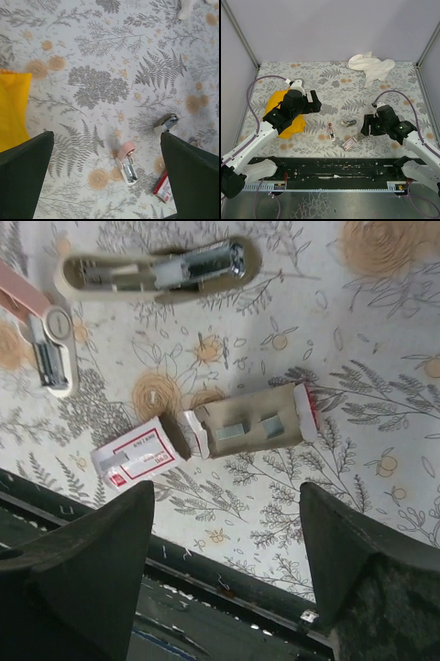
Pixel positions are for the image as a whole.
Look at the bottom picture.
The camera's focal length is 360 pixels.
What's the end-to-end length of the grey-brown tray at (252, 424) in mm? Roughly is fine.
Answer: 80 mm
How wide should I open the fingers to get around the grey-brown tray at (252, 424) in mm? Roughly is fine.
Answer: 38 mm
Say the depth of the black rail at (209, 603). Answer in mm. Roughly is fine.
Answer: 288 mm
Give an estimate of the distance between the black rail at (209, 603) and the pale beige block at (159, 269). Answer in mm. Roughly is fine.
Answer: 246 mm
the depth at the grey-brown tray at (252, 424) in mm? Roughly is fine.
Answer: 239 mm
